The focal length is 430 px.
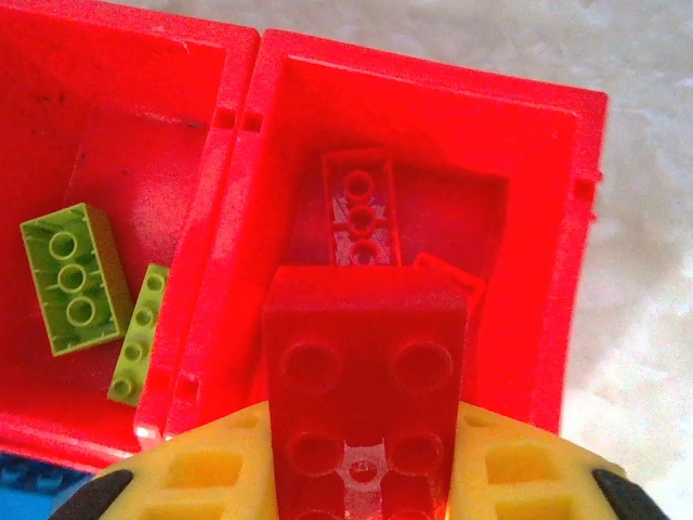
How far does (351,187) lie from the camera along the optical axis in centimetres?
19.6

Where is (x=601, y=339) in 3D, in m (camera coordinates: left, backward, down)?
(-0.125, -0.208, 0.037)

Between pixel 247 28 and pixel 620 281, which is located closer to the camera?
pixel 247 28

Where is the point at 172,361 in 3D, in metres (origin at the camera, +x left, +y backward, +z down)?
(0.055, -0.134, 0.031)

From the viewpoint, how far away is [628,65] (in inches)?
8.76

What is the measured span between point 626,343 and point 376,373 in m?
0.195

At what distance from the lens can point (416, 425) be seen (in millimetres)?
68

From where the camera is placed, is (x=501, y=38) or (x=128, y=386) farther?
(x=501, y=38)

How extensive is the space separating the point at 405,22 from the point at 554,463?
231 millimetres

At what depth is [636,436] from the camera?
20.2 cm

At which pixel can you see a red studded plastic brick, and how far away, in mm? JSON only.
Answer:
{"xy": [363, 358], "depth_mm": 65}

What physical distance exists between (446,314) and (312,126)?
132mm

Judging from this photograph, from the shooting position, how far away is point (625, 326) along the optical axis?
0.208 meters

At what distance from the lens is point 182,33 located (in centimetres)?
14.8

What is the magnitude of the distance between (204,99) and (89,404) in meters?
0.146

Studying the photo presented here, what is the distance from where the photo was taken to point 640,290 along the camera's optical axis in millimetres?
210

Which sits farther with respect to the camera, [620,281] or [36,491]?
[620,281]

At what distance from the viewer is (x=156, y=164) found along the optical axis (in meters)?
0.221
